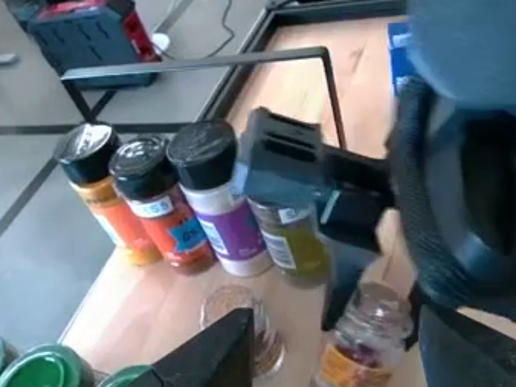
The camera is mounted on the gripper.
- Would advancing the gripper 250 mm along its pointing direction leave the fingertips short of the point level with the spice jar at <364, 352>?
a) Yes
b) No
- b
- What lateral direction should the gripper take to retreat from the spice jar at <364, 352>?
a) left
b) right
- a
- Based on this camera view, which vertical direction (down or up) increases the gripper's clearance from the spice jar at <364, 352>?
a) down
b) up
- b
